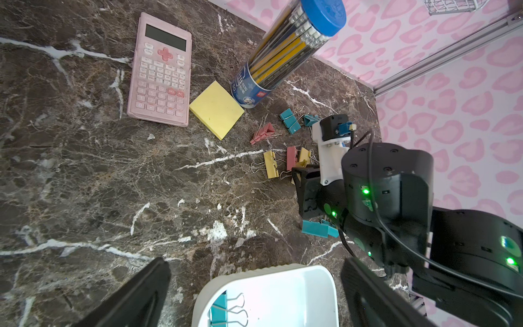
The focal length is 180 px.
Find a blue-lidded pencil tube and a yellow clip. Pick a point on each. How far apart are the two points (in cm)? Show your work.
Blue-lidded pencil tube: pixel (309, 21), depth ≈ 20.8 cm
Yellow clip: pixel (269, 156), depth ≈ 36.6 cm
Gap in the image plane ≈ 14.2 cm
Depth gap = 36.6 - 20.8 = 15.8 cm
Distance = √(gap in the image plane² + depth gap²) = √(14.2² + 15.8²) = 21.2 cm
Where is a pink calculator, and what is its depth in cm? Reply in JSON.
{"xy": [160, 78], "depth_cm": 28.0}
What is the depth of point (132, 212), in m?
0.245
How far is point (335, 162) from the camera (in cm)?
27.0
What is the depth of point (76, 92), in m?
0.237
